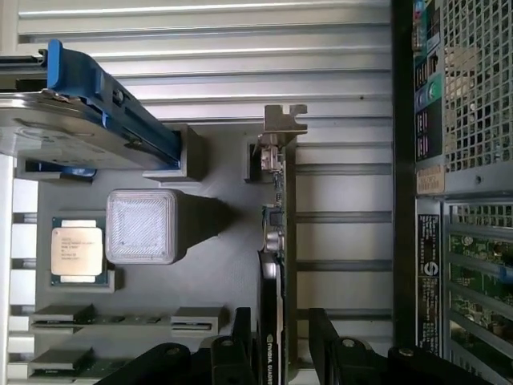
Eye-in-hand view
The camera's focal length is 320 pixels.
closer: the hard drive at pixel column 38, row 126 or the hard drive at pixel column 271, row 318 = The hard drive at pixel column 38, row 126
